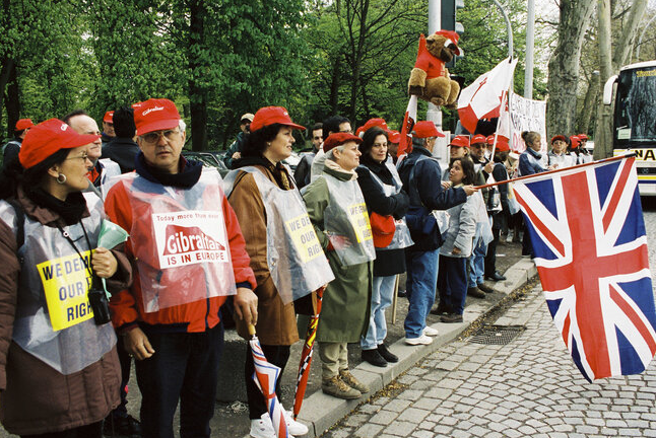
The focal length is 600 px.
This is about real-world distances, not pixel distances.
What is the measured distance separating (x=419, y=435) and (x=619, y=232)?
2042 millimetres

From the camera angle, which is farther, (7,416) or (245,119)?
(245,119)

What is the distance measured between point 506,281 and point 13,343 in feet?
22.0

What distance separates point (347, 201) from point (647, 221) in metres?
11.4

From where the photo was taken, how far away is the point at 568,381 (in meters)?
4.49

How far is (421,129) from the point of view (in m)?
5.35

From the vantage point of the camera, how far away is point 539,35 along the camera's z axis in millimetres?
30279

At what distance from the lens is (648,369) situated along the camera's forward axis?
4.65 m

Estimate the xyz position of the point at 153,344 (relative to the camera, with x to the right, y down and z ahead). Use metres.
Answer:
(-0.79, 0.57, 2.68)

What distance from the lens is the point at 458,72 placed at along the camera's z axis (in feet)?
92.3

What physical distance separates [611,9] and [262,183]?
32.8 metres

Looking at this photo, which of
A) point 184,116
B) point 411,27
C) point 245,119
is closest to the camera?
point 245,119

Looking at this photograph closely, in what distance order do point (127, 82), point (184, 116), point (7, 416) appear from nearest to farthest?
point (7, 416), point (127, 82), point (184, 116)

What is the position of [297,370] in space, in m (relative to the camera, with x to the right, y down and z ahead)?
(-0.24, 1.19, 4.66)

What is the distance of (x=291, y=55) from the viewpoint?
766 inches

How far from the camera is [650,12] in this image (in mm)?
35487

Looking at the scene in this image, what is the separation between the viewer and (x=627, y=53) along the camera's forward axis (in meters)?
23.2

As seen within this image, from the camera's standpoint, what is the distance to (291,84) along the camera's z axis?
1938cm

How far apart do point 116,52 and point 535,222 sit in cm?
1527

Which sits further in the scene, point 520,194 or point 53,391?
point 520,194

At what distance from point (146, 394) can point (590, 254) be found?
319 cm

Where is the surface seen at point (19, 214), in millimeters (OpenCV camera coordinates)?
(-1119, -17, 2152)

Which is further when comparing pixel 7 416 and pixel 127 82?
pixel 127 82
